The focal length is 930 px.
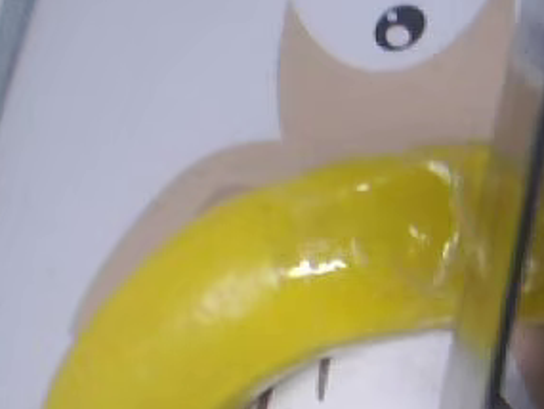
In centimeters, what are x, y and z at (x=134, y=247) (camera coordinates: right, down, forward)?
(-2.8, 0.9, 19.8)

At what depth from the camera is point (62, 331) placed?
0.658 feet

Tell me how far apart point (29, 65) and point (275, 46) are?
2.09 inches

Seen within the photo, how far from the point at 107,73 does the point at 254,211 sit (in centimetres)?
5.5

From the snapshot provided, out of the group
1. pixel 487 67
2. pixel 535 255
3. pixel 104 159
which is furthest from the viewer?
pixel 104 159

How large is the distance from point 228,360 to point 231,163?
1.99 inches

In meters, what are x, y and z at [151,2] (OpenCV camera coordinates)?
(-0.024, -0.041, 0.202)

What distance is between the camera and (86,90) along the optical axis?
204 mm

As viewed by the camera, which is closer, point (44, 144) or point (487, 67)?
point (487, 67)

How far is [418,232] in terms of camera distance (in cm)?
15.3

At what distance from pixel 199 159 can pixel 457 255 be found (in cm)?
6.6

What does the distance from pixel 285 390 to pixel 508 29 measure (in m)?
0.083

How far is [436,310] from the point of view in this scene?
0.493ft

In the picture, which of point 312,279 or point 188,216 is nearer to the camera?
point 312,279

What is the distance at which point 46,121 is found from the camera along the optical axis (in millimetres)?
206

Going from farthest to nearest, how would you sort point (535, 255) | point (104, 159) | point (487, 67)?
point (104, 159) → point (487, 67) → point (535, 255)

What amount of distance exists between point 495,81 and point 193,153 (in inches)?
2.46

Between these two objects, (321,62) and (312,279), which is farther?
(321,62)

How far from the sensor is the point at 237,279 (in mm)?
158

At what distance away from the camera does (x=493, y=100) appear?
17.9cm

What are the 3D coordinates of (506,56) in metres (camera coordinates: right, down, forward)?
(0.045, -0.029, 0.180)

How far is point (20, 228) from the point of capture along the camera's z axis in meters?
0.206

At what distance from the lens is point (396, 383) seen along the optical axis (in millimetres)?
178
